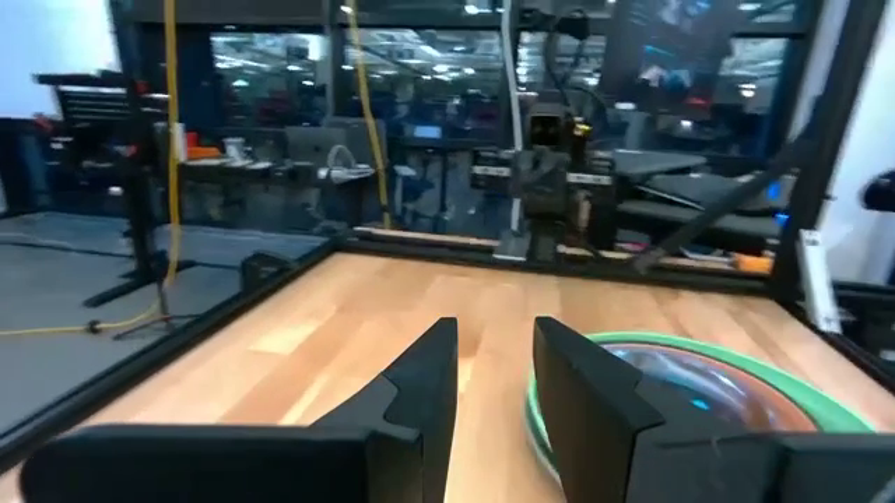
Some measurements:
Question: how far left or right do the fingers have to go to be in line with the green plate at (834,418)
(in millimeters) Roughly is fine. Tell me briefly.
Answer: Maybe 293 mm to the right.

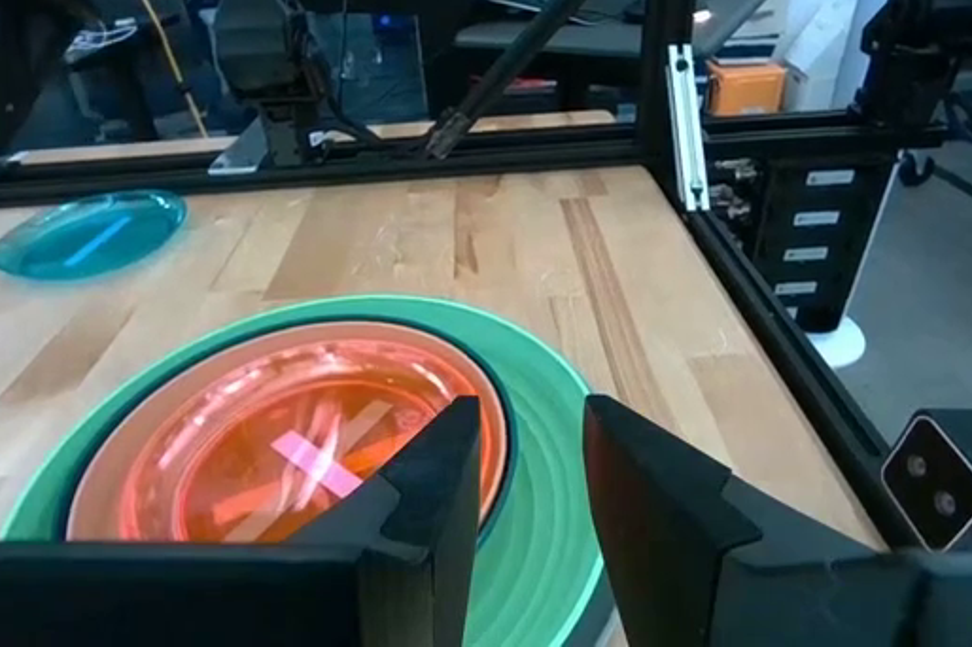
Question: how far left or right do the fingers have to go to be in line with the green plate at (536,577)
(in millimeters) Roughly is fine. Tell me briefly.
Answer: Maybe 13 mm to the right.

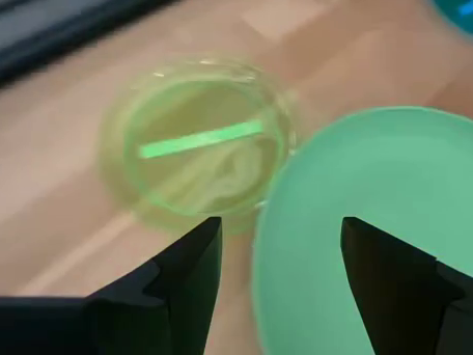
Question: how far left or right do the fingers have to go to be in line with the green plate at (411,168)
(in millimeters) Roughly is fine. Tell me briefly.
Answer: Maybe 121 mm to the right.

